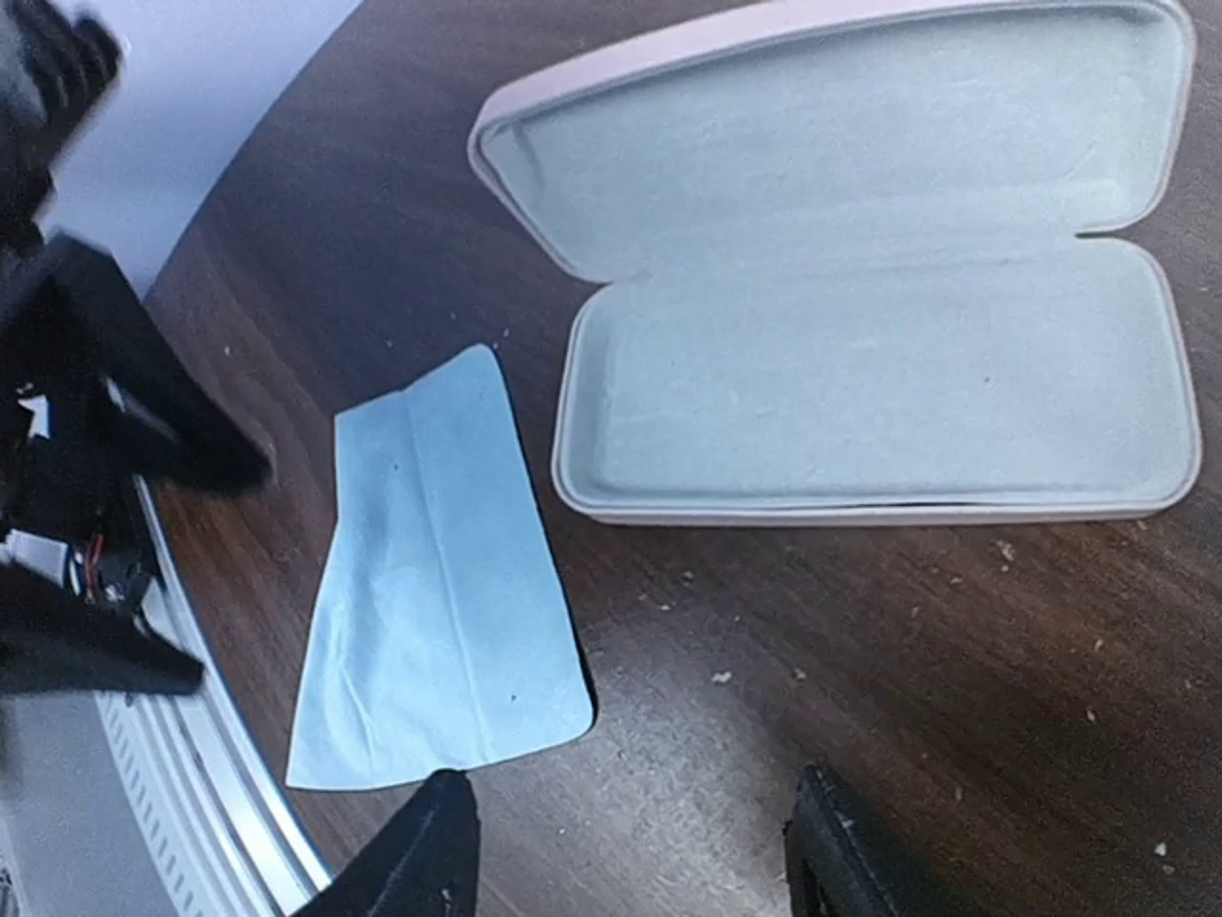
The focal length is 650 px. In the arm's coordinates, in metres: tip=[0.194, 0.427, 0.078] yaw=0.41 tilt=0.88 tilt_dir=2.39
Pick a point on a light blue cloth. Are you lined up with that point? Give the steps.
Light blue cloth: at (443, 663)
Spot straight below the gripper: (744, 760)
Offset right in the image ≈ -0.094 m
Offset up in the image ≈ 0.028 m
Image right, in the arm's axes = (cos(yaw), sin(yaw)) = (cos(0.41), sin(0.41)) = (0.917, 0.399)
Image up, in the arm's axes = (-sin(yaw), cos(yaw)) = (-0.399, 0.917)
Move = offset right × image right + offset up × image up = -0.094 × (0.917, 0.399) + 0.028 × (-0.399, 0.917) = (-0.097, -0.012) m
New position = tip + move = (0.194, 0.427) + (-0.097, -0.012) = (0.097, 0.415) m
Length of the move = √((-0.097)² + (-0.012)²) = 0.098 m
Lined up (within 0.02 m)? 0.098 ≥ 0.02, so no
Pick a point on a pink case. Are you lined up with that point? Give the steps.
Pink case: at (854, 323)
Spot straight below the gripper: (744, 760)
Offset right in the image ≈ 0.040 m
Offset up in the image ≈ 0.108 m
Image right, in the arm's axes = (cos(yaw), sin(yaw)) = (cos(0.41), sin(0.41)) = (0.917, 0.399)
Image up, in the arm's axes = (-sin(yaw), cos(yaw)) = (-0.399, 0.917)
Move = offset right × image right + offset up × image up = 0.040 × (0.917, 0.399) + 0.108 × (-0.399, 0.917) = (-0.006, 0.115) m
New position = tip + move = (0.194, 0.427) + (-0.006, 0.115) = (0.188, 0.542) m
Length of the move = √((-0.006)² + 0.115²) = 0.115 m
Lined up (within 0.02 m)? 0.115 ≥ 0.02, so no
